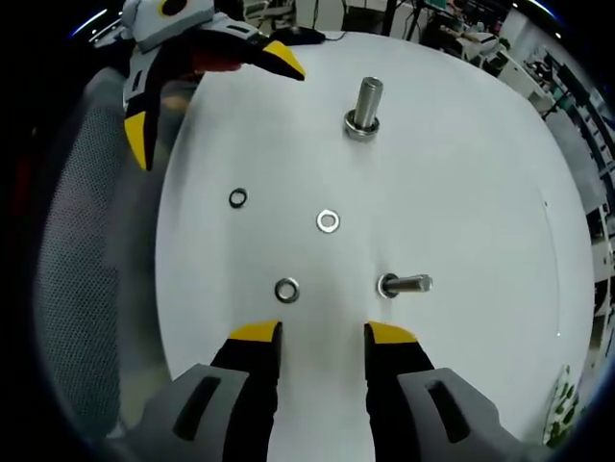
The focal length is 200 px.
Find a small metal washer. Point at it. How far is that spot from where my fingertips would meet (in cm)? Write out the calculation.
Where the fingertips would meet: pixel (320, 329), depth ≈ 12.5 cm
Small metal washer: pixel (332, 228), depth ≈ 16.1 cm
Ahead = object depth - fingertip depth = 16.1 - 12.5 = 3.6 cm
Right of the fingertips ≈ 1.0 cm
Down from the fingertips ≈ -6.7 cm
Straight-line distance = √(ahead² + right² + down²) = √(3.6² + 1.0² + (-6.7)²) = 7.7 cm
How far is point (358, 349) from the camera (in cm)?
13.6
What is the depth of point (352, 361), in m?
0.133
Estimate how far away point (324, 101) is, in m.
0.203
